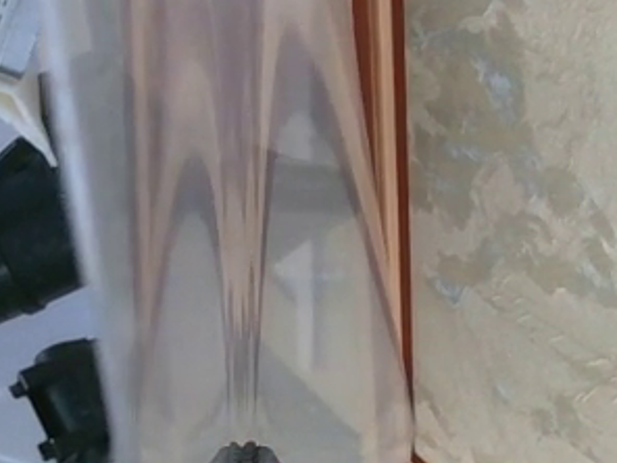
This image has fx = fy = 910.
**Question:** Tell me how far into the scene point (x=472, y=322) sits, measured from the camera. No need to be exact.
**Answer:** 38 centimeters

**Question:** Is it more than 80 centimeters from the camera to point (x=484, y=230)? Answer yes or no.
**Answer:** No

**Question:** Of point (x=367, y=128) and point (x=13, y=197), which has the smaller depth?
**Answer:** Point (x=13, y=197)

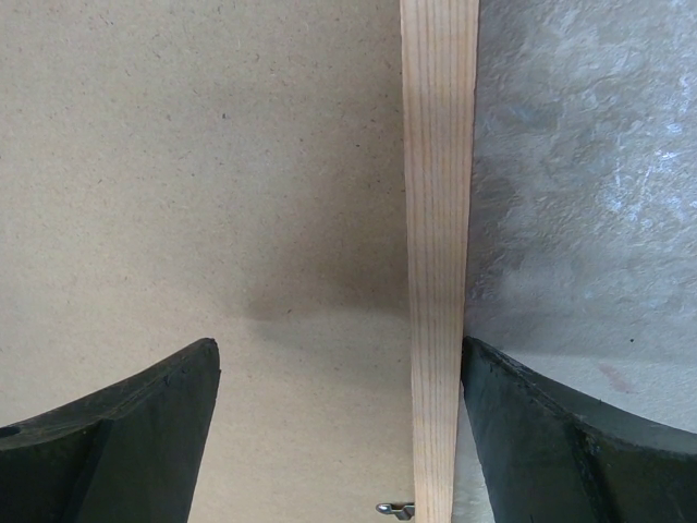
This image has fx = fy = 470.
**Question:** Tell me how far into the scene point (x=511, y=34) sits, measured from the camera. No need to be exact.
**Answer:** 10 centimeters

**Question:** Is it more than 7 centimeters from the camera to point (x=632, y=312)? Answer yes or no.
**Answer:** Yes

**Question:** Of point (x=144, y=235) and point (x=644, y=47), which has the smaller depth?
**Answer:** Point (x=644, y=47)

